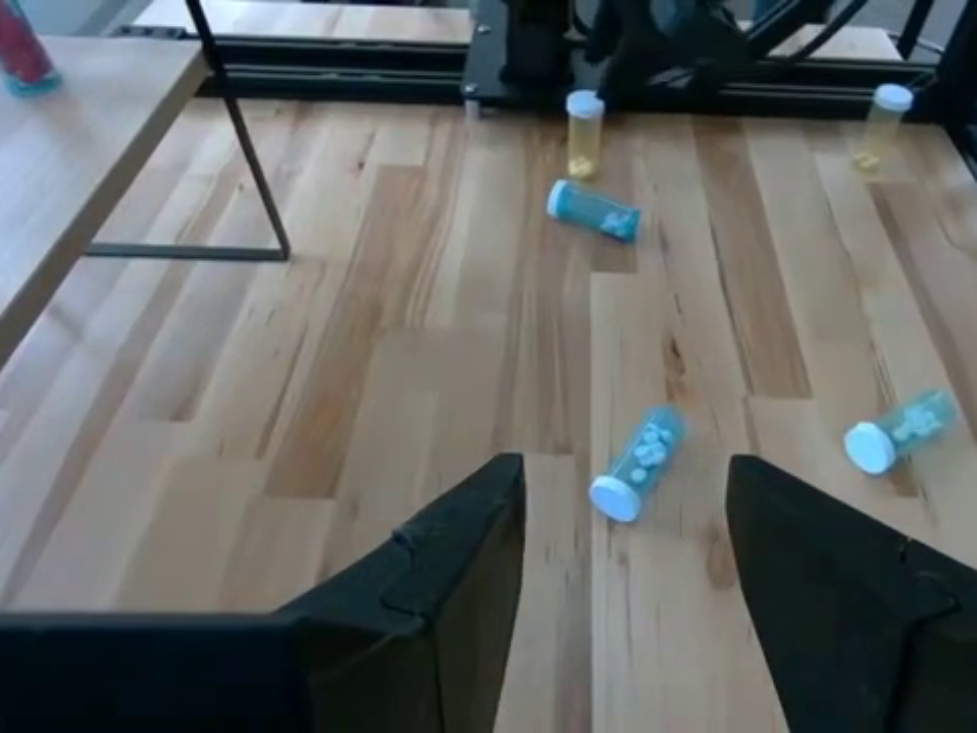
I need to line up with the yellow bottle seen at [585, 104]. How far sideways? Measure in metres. 0.007 to the left
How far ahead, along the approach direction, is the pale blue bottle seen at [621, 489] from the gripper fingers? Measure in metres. 0.186
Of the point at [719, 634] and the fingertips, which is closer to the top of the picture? the fingertips
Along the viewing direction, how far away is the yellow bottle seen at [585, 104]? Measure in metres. 0.471
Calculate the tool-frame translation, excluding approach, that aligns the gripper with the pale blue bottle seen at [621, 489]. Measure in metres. 0.010 to the right / 0.108 down
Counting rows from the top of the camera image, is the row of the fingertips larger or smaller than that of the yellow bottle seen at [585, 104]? larger
